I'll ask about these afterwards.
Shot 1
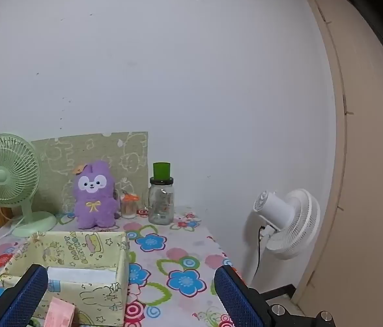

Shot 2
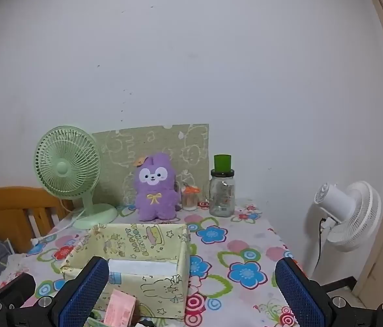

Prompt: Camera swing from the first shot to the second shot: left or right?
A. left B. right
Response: A. left

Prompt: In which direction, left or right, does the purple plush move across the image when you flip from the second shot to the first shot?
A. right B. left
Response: B. left

